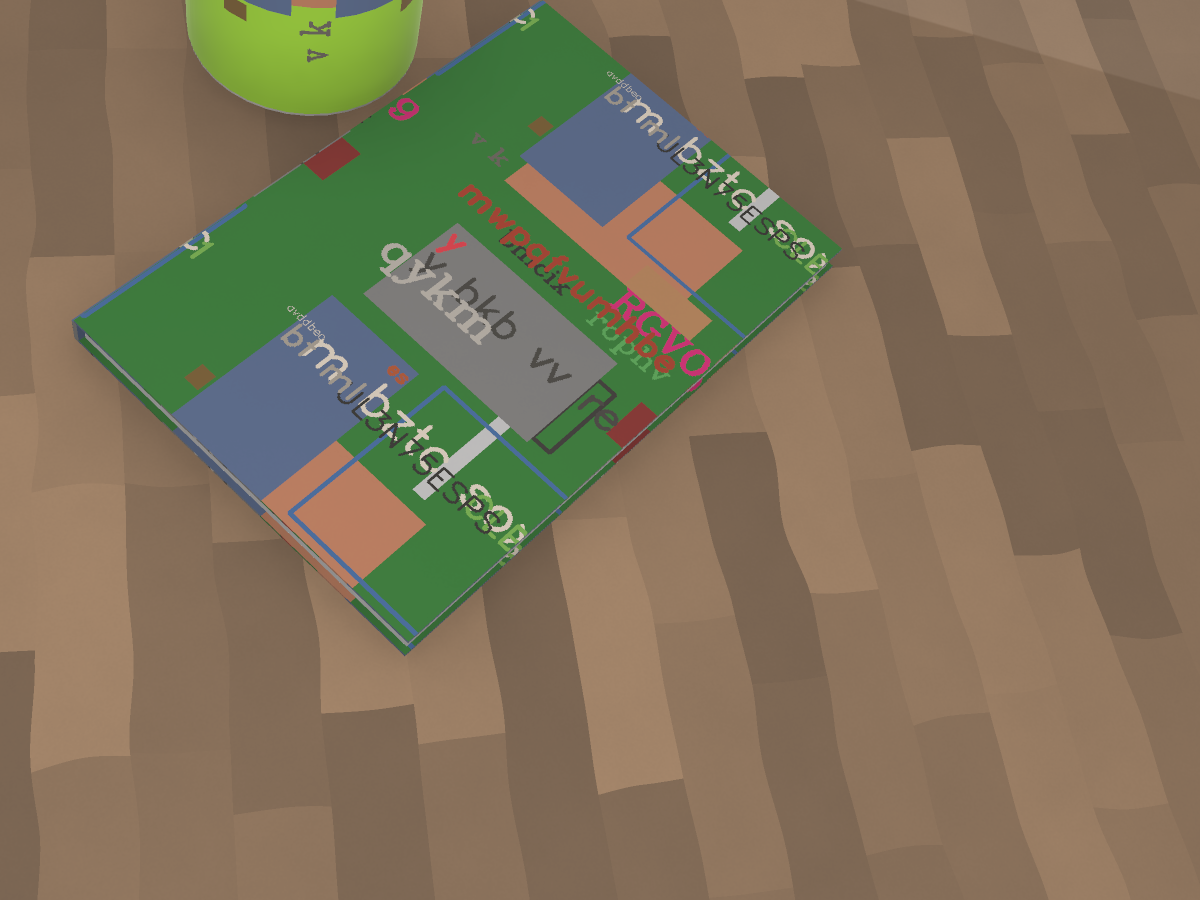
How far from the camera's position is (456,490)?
17.89 inches

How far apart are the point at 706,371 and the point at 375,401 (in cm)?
10.0

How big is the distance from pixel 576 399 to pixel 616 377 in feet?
0.049

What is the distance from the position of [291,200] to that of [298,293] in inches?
1.32

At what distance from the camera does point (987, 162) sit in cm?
56.7

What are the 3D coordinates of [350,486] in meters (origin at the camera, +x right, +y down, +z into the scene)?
(-0.069, 0.010, 0.449)

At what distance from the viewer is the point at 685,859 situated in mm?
428

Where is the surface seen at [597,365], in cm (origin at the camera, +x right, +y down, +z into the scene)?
(-0.1, -2.5, 48.3)

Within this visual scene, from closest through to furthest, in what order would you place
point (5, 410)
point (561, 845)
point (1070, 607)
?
point (561, 845), point (5, 410), point (1070, 607)

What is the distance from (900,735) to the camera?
1.498ft

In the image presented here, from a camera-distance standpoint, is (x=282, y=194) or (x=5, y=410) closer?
(x=5, y=410)

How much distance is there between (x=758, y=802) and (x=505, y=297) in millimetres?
165

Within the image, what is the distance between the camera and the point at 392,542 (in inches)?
17.44

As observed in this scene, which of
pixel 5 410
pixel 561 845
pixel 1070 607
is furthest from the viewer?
pixel 1070 607

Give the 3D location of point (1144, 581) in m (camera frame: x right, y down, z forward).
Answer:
(0.166, 0.040, 0.497)

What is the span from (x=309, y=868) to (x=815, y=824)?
0.442 feet

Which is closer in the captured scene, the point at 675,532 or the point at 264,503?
the point at 264,503

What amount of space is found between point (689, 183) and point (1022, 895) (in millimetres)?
238

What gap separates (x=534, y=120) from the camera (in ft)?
1.716

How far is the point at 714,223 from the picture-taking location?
51.7 centimetres

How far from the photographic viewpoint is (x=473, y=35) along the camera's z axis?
1.802 ft

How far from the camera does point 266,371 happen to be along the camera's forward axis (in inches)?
18.13
